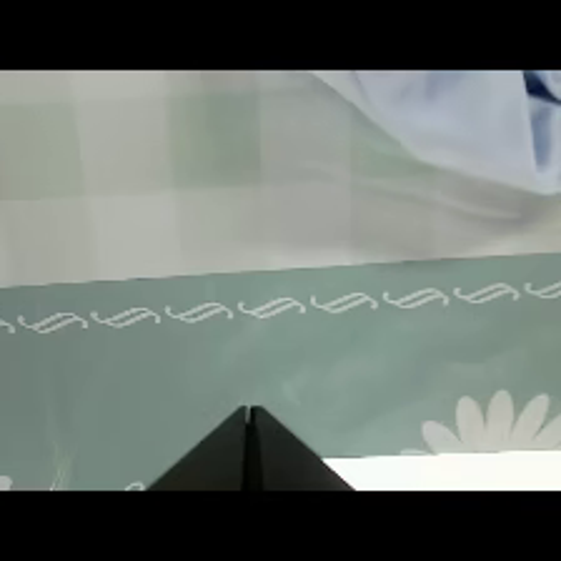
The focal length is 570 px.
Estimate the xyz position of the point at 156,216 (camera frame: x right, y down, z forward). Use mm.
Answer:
(-42, -46, 275)

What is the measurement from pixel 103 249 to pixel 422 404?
0.189m

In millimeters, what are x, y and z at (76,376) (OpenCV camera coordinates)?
(-87, 34, 299)

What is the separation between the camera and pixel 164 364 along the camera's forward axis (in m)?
0.300

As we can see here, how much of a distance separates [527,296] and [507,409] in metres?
0.066

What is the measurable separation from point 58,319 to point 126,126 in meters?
0.100

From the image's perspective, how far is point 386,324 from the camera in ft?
0.983

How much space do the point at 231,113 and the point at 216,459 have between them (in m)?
0.173

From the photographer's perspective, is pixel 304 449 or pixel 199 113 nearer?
pixel 304 449

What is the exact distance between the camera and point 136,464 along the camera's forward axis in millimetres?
318

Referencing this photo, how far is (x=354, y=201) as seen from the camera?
27.9cm

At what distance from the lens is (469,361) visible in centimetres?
30.9

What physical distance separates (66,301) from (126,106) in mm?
98

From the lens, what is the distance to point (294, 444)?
0.520ft

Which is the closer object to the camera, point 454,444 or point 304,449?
point 304,449

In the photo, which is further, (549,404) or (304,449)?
(549,404)

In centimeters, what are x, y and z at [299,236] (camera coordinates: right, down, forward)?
(2.7, -3.7, 28.2)

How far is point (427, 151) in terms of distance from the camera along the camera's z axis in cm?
27.4

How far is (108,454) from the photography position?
315 mm

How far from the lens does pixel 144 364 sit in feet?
0.982

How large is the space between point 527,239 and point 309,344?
0.398 feet
